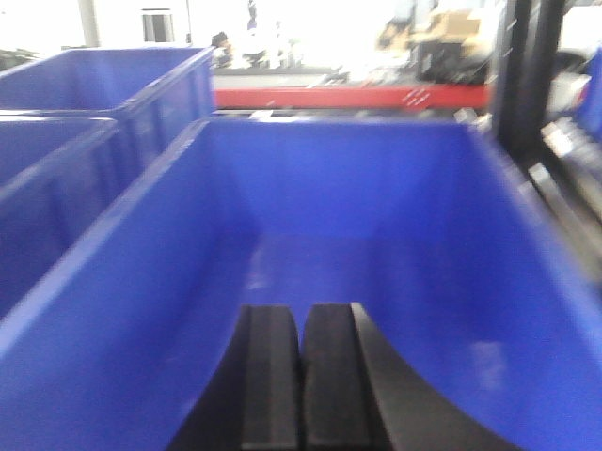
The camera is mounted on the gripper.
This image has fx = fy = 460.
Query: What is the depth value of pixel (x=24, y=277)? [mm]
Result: 458 mm
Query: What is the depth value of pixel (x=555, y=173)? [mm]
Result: 800 mm
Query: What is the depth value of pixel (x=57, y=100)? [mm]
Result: 978 mm
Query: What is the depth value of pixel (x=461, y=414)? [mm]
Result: 75 mm
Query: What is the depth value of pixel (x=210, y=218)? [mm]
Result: 590 mm
